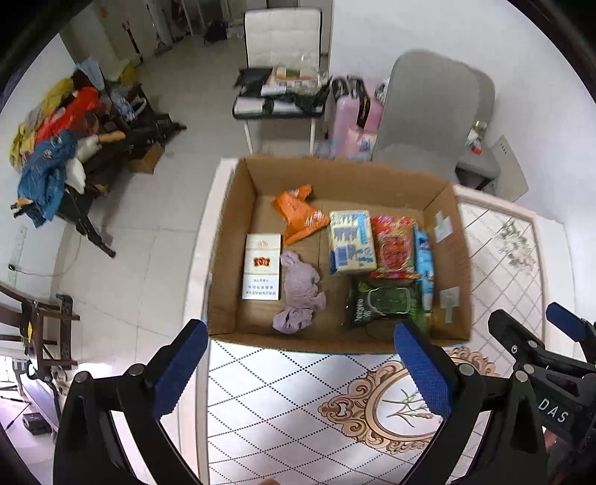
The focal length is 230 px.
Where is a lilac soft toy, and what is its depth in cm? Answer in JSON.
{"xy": [300, 291], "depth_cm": 31.1}
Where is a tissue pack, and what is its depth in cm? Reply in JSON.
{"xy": [352, 243], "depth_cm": 33.4}
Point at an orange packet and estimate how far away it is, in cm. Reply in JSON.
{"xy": [300, 212], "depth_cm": 34.2}
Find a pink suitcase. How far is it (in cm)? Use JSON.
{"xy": [354, 123], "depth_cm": 92.9}
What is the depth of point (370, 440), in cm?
28.4
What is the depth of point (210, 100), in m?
1.571
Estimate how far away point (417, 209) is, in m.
0.397
